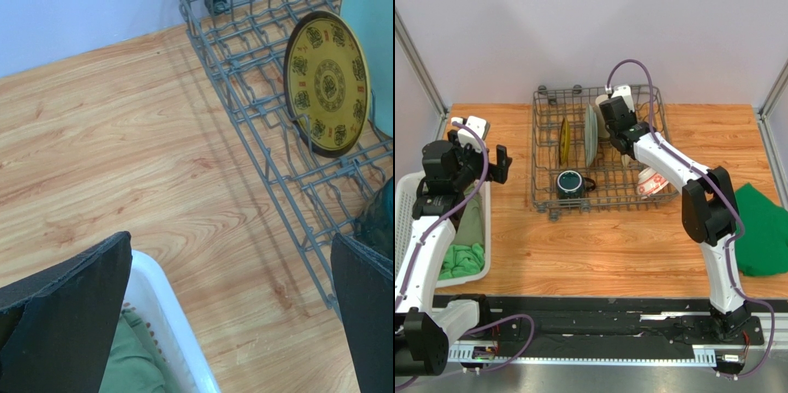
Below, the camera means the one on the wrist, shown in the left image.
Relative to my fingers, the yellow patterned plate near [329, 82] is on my right.
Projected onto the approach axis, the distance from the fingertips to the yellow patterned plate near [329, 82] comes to 26.4 cm.
